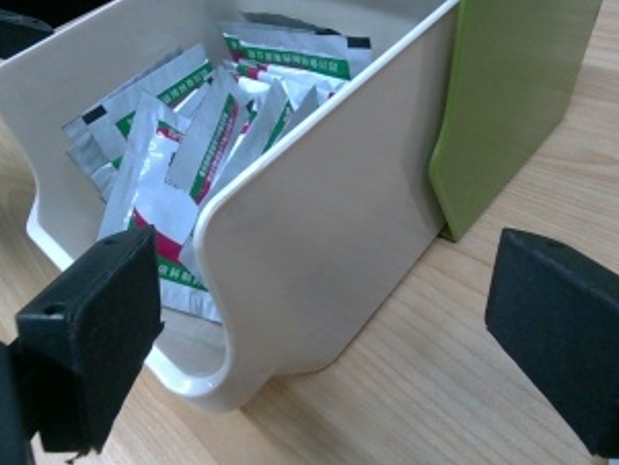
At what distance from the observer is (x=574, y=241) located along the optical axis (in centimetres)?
20.8

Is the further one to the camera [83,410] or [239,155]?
[239,155]

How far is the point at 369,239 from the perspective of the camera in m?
0.156

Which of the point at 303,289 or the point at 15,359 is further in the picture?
the point at 303,289

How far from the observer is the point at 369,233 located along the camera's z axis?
0.154 metres

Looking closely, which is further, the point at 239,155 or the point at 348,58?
the point at 348,58

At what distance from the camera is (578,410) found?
7.6cm

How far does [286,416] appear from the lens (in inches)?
6.69

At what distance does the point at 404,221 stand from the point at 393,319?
0.046 m

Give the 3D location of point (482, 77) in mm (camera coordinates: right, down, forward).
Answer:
(57, -51, 152)

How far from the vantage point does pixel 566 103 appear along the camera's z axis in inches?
10.00

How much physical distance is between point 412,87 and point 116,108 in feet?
0.411

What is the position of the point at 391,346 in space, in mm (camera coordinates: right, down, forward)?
(33, 47, 185)

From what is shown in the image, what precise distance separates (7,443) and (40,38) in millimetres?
235

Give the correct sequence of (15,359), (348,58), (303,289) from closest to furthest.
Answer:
1. (15,359)
2. (303,289)
3. (348,58)

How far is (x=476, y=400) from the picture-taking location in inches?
6.56

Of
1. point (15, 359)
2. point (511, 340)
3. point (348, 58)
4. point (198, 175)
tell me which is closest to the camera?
point (15, 359)

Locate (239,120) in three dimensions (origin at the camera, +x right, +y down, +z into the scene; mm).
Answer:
(-28, -45, 177)

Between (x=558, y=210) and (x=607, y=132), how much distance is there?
0.070 metres

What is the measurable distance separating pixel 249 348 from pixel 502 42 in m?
0.129

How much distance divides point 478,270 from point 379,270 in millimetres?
56

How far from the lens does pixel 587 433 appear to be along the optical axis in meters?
0.074

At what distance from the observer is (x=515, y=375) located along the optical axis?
17.1 cm
